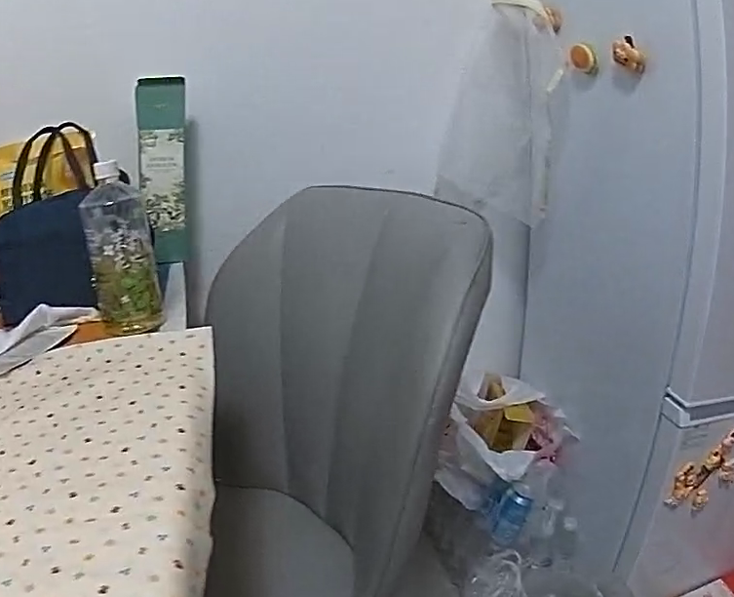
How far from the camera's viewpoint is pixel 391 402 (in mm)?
677

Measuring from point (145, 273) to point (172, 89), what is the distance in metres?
0.439

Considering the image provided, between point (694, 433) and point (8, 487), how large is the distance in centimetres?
100.5

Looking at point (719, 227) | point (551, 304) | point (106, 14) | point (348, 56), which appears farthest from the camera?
point (551, 304)

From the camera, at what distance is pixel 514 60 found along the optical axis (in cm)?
117.8

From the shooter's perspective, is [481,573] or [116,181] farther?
[481,573]

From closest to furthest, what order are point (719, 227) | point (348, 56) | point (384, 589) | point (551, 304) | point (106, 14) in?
point (384, 589) → point (719, 227) → point (106, 14) → point (348, 56) → point (551, 304)

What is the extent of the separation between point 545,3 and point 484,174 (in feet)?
1.311

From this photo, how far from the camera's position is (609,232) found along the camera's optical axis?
104.6 cm

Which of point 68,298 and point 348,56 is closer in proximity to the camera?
point 68,298

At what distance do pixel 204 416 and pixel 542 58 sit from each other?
96.9 cm

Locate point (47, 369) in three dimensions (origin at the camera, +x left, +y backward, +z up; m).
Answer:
(0.386, -0.653, -0.072)

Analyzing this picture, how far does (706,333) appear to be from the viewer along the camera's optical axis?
84.2 cm

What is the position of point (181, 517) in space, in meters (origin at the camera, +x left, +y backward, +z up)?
(0.138, -0.411, -0.162)

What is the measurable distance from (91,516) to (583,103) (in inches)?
41.42

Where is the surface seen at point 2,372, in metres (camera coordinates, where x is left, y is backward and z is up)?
(0.447, -0.641, -0.072)

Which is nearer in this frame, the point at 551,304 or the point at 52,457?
the point at 52,457

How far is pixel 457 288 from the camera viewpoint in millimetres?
624

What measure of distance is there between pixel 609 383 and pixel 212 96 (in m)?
0.925

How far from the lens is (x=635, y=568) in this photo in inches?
39.20

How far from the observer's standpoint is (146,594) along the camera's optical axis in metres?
0.326

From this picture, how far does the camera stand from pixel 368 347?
2.509ft

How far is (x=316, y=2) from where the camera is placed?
109.1 cm
